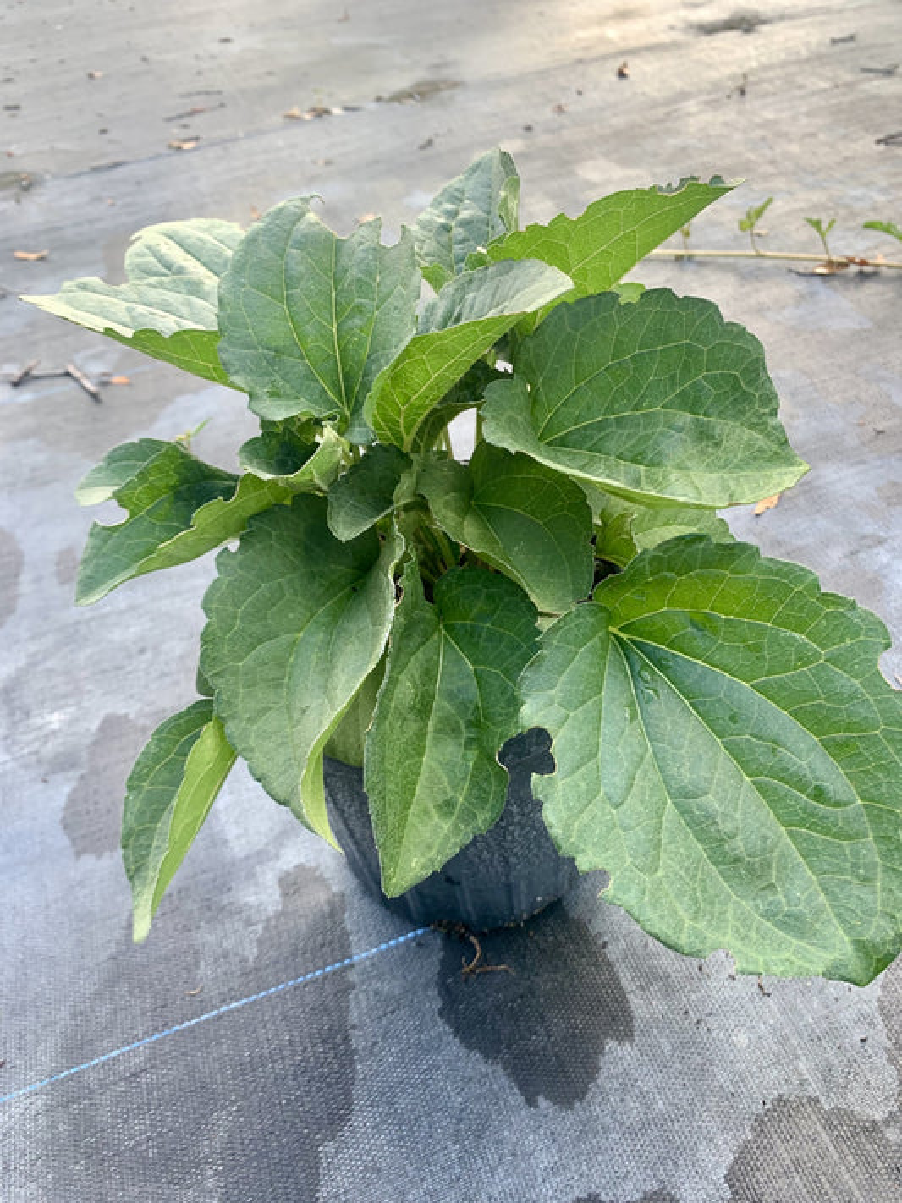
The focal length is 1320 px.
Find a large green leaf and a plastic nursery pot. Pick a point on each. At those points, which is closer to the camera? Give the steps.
Large green leaf: at (293, 642), depth ≈ 68.0 cm
Plastic nursery pot: at (481, 865), depth ≈ 79.5 cm
Compare the depths: 68.0 < 79.5
Closer: large green leaf
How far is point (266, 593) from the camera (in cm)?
68.1
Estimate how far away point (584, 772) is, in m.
0.628
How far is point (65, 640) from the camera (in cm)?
113.5
